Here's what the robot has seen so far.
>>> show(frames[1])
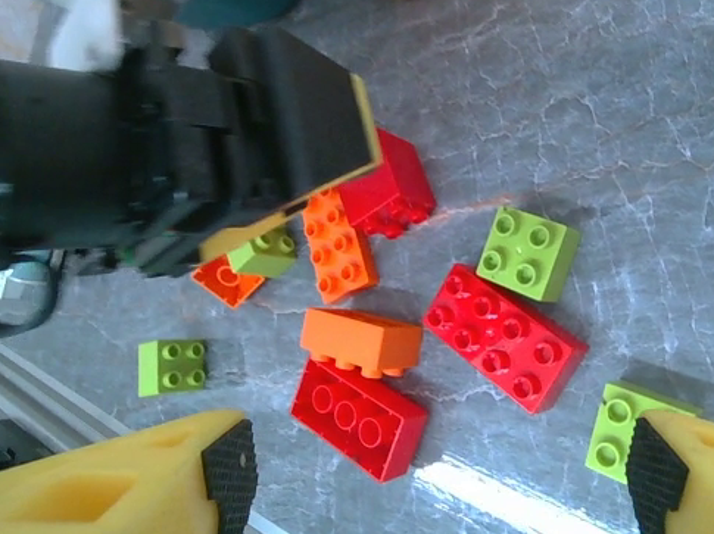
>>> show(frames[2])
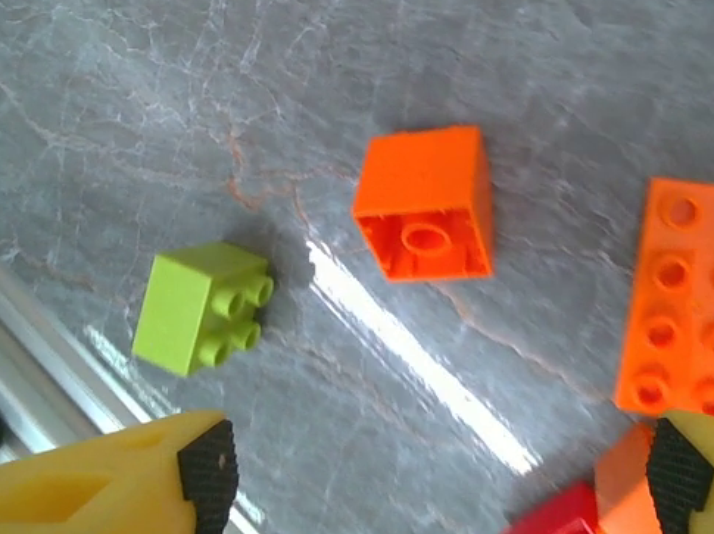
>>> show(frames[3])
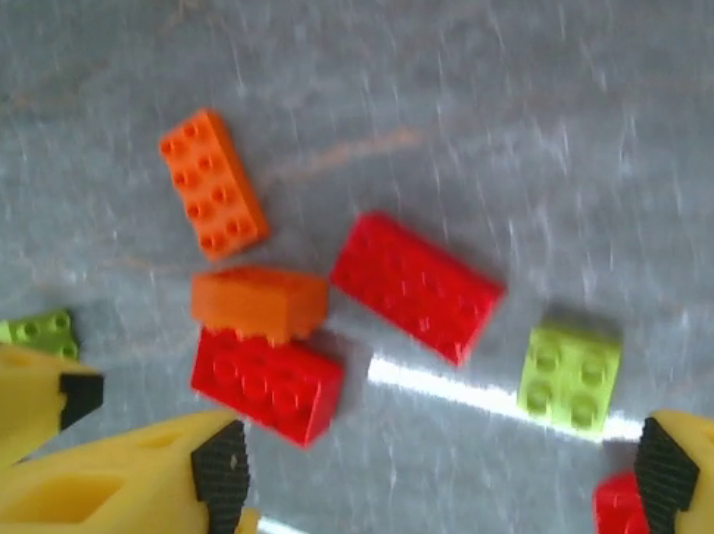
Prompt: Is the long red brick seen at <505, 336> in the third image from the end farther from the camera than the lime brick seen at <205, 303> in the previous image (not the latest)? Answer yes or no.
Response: yes

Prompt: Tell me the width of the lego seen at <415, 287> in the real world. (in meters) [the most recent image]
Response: roughly 0.03 m

